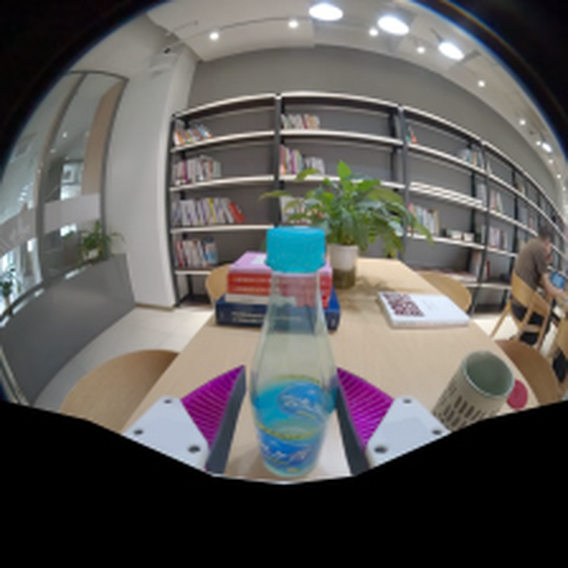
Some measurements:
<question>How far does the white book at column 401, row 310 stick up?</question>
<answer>About 0.8 in</answer>
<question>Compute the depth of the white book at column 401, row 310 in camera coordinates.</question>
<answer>About 18.4 in</answer>
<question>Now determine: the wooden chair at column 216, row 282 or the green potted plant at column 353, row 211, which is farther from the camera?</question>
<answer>The wooden chair</answer>
